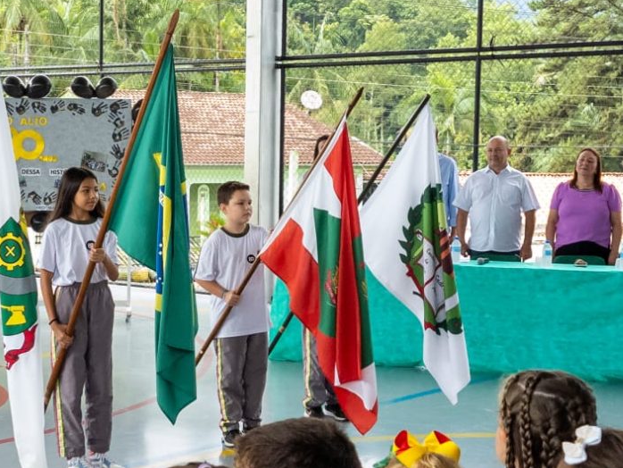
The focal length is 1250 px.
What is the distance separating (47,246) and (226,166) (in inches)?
555

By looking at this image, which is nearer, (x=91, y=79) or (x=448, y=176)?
(x=448, y=176)

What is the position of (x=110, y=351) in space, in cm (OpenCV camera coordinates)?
(-108, 63, 660)

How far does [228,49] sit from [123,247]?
770 inches

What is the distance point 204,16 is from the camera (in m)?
24.9

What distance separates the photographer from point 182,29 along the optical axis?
24863 mm

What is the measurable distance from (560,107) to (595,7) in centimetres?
180

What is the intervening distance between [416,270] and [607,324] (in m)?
3.20

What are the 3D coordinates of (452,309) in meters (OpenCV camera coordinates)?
(0.74, 0.40, 6.58)

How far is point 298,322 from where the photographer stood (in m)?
10.2

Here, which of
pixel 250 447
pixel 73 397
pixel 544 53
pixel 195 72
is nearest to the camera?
pixel 250 447

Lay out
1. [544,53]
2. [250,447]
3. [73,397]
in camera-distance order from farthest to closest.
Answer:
[544,53] > [73,397] > [250,447]

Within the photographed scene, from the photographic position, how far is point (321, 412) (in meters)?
8.01

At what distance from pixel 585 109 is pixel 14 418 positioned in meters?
10.3

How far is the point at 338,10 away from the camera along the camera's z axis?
1764 centimetres

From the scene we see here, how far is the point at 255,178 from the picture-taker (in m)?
13.8

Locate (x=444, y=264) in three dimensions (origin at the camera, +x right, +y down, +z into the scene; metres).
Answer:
(0.71, 0.17, 6.67)

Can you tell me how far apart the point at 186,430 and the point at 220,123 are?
12.1 meters

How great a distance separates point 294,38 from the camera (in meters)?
21.5

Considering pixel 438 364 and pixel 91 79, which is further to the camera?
pixel 91 79

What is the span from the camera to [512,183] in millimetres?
10061

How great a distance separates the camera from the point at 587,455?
94.8 inches
